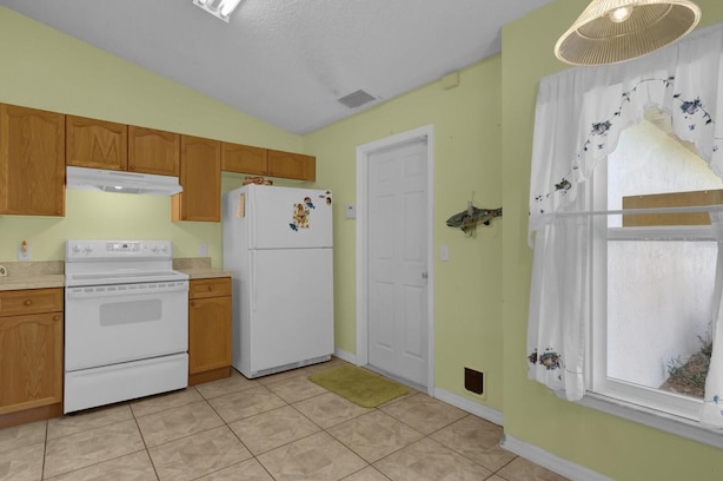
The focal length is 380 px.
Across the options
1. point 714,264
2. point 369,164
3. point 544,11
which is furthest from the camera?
point 369,164

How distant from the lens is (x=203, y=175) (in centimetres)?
348

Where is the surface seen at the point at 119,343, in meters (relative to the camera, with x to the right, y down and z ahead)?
(-1.80, 0.77, 2.79)

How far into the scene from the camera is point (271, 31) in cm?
265

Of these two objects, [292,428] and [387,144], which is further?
[387,144]

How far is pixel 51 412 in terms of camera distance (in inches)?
103

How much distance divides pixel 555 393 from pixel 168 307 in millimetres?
2784

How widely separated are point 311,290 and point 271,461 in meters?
1.75

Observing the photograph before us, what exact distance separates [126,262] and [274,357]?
5.07 feet

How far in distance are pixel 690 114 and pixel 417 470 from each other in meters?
2.10

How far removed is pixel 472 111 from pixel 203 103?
2626mm

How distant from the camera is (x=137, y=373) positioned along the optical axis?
2.85m

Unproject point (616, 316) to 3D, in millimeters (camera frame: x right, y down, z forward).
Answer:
(1294, 386, 1906)

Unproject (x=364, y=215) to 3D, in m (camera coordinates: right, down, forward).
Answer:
(0.03, -0.25, 3.69)

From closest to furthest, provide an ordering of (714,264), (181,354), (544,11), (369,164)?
(714,264), (544,11), (181,354), (369,164)

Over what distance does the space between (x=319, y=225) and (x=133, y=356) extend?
189cm

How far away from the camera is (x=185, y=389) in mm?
3129

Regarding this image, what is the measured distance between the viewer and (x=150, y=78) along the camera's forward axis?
11.3ft

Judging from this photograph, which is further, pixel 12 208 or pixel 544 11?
pixel 12 208

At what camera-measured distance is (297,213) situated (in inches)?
141

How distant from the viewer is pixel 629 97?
5.62 ft

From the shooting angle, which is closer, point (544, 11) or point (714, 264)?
point (714, 264)

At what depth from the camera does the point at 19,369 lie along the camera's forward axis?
97.9 inches
